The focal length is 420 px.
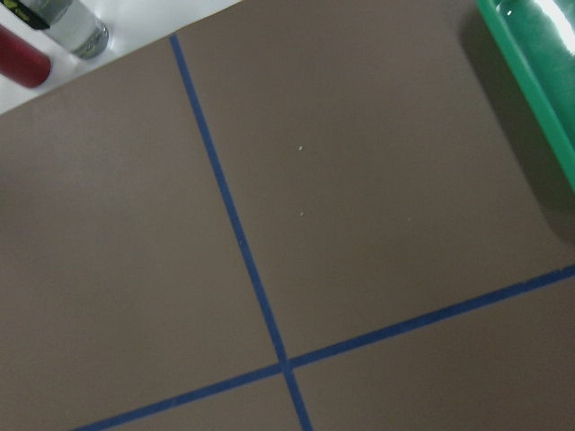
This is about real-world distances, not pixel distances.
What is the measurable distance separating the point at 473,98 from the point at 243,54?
0.217m

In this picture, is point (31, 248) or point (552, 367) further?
point (31, 248)

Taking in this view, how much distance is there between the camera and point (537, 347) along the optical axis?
37.6 cm

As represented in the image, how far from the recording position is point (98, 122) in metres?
0.406

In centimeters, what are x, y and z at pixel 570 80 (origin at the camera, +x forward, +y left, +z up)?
(37.1, -25.3, 12.3)

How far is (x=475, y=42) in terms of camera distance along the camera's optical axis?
38.0 centimetres

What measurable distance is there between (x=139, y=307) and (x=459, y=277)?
11.97 inches

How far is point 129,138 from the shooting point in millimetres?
404

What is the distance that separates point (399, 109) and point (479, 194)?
0.349 feet

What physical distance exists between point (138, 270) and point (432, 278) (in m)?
0.279

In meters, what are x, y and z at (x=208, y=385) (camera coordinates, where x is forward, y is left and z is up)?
(0.401, 0.076, -0.162)

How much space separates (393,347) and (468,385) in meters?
0.076

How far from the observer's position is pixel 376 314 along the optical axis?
38.9 centimetres

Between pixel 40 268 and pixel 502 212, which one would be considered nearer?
pixel 502 212

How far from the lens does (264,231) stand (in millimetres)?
396

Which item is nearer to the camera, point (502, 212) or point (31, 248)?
point (502, 212)

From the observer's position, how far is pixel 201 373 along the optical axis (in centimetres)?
40.2

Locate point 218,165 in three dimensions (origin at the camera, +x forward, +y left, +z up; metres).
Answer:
(0.398, 0.066, 0.049)

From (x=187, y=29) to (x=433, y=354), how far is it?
38.5 cm

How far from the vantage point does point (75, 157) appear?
0.408 m

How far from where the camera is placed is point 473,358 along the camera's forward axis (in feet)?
1.255
